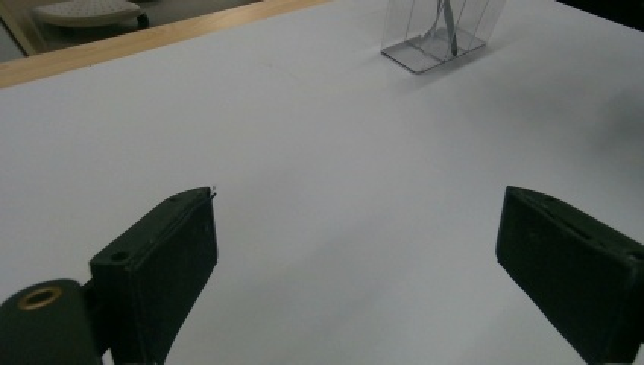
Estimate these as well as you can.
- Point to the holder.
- <413, 46>
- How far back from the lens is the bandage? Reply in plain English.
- I can't answer that: there isn't a bandage in the photo.
